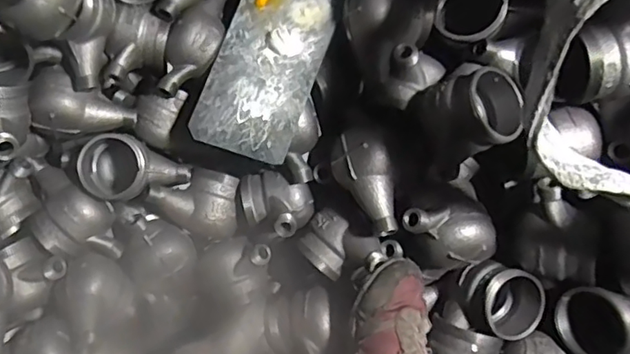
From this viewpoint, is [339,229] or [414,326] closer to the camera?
[414,326]

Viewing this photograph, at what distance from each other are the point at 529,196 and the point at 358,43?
0.250 metres

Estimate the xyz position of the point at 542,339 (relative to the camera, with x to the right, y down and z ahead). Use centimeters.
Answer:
(24.6, 17.7, 64.4)

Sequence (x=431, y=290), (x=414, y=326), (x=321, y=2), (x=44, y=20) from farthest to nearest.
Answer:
(x=431, y=290) → (x=321, y=2) → (x=414, y=326) → (x=44, y=20)

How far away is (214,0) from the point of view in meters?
0.657

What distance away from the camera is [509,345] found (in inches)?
25.59

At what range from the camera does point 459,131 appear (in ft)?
1.870

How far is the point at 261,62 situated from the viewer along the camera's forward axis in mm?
623

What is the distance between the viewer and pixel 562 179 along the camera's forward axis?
0.460 m

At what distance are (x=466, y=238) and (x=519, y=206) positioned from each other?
0.088 m

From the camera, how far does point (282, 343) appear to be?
0.630 metres

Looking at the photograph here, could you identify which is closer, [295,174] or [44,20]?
[44,20]

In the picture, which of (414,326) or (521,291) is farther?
(521,291)

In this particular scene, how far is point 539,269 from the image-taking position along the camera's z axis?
0.622 m

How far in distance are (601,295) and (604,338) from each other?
0.153ft

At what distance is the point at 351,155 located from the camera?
607mm

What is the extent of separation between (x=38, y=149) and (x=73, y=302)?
7.50 inches

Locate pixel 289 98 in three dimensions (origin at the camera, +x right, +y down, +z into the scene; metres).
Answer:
(-0.029, -0.087, 0.607)

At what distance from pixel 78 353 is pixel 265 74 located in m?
0.376

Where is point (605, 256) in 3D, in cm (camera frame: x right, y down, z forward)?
(28.9, 7.9, 59.8)

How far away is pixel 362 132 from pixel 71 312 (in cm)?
38.9

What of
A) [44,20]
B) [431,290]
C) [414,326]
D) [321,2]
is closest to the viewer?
[44,20]

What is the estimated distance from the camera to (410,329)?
0.571 m
